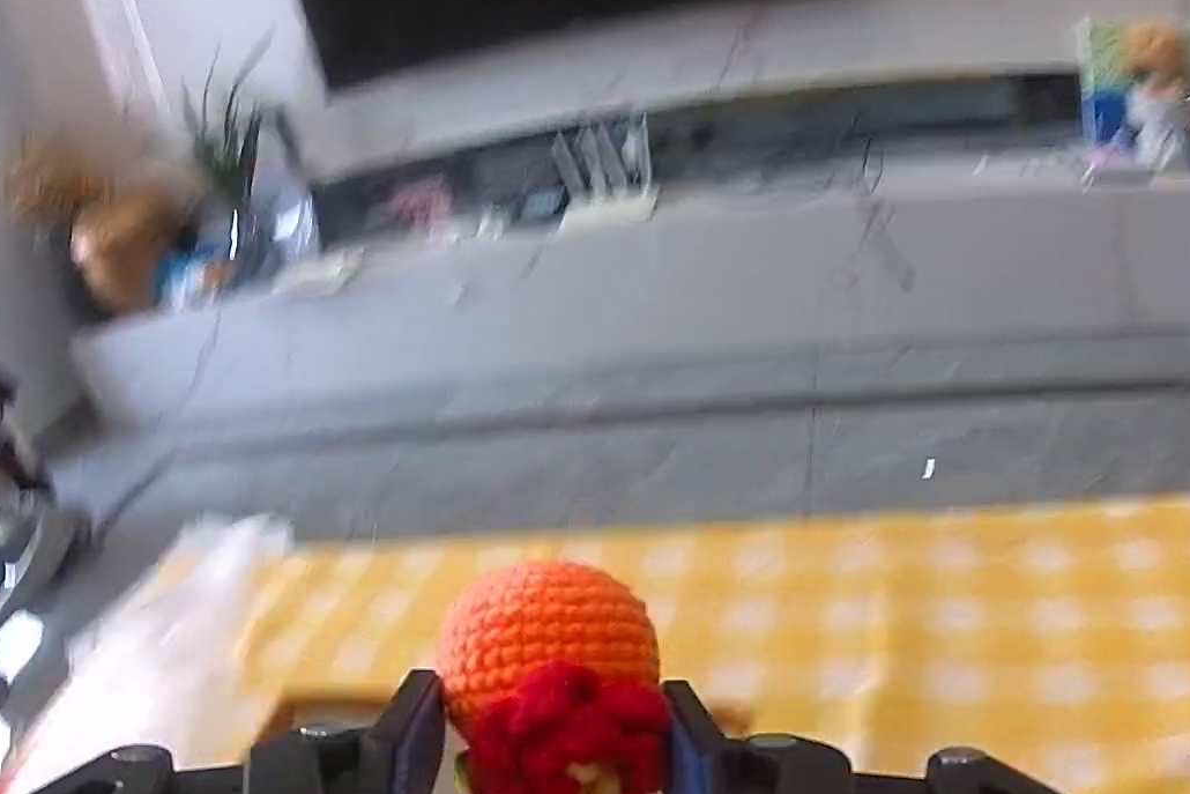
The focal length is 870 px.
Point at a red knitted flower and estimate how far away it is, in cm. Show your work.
Location: (567, 755)
Edge pixels: (471, 725), (662, 776)
Size in pixels = sqrt((662 - 471)^2 + (776 - 725)^2) = 198 px
Actual size: about 2.5 cm
Distance from the camera = focal length * actual size / size in pixels = 870 * 2.5 / 198 = 11.0 cm
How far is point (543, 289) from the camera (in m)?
1.68
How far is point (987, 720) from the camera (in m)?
0.39
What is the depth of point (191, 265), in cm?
197.6
